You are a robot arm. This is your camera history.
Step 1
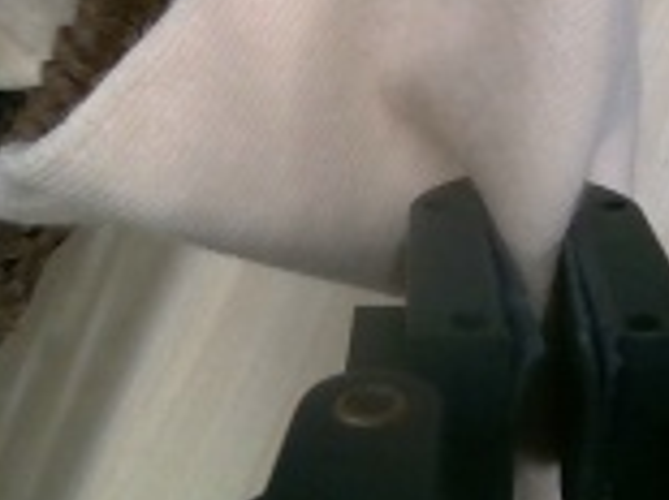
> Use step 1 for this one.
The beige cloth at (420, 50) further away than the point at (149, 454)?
no
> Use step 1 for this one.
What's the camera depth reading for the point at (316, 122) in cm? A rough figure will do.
11 centimetres
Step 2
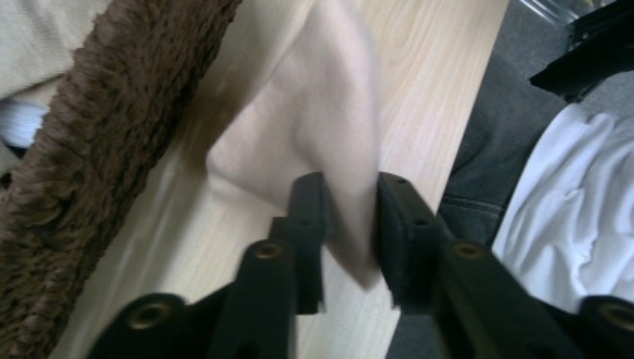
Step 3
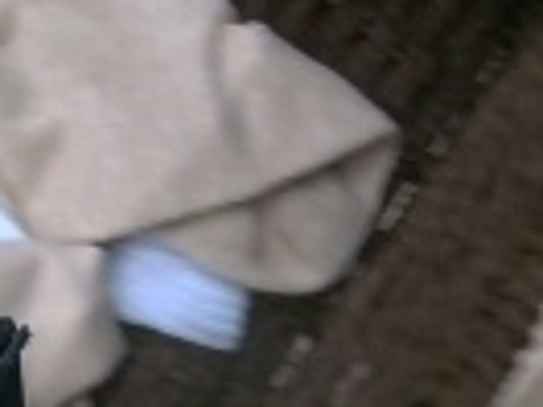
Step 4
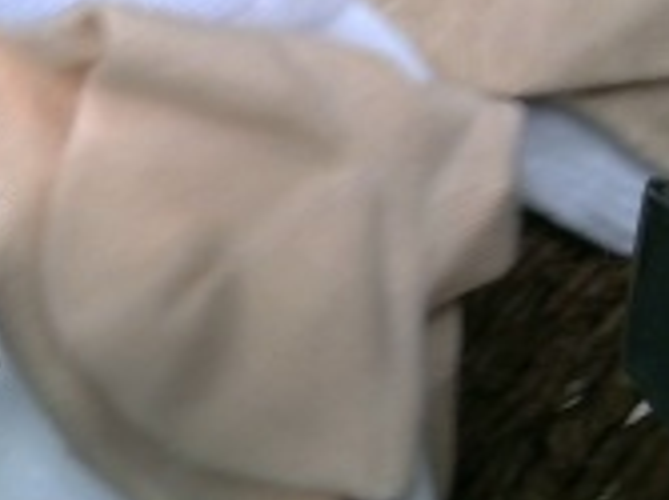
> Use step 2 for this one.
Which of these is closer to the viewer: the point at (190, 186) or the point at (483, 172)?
the point at (190, 186)
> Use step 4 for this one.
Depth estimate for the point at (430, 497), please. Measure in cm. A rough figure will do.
15 centimetres
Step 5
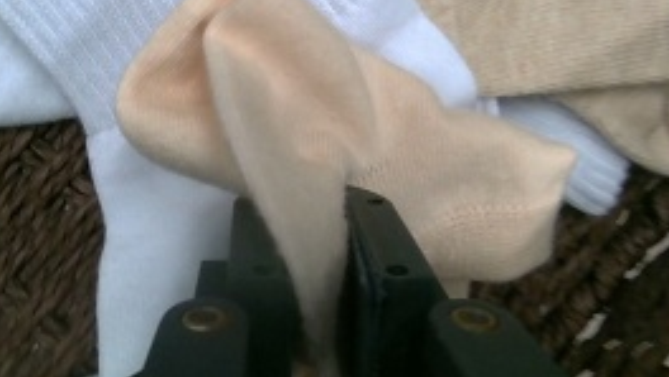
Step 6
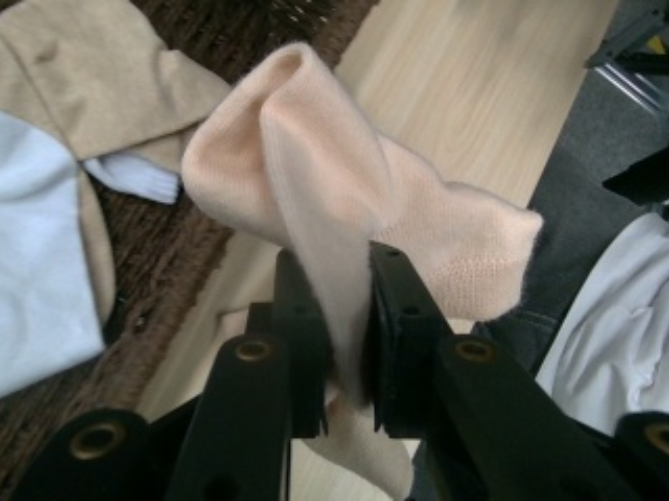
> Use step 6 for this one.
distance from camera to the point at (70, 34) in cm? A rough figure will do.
21 centimetres
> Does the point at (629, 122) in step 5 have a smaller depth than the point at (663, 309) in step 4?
no
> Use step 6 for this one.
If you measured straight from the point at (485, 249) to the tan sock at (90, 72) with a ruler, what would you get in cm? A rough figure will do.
20 centimetres
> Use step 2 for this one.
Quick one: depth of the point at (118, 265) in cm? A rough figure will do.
17 centimetres
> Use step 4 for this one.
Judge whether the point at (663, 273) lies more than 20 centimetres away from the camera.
no
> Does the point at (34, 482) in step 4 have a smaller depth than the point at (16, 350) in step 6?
yes
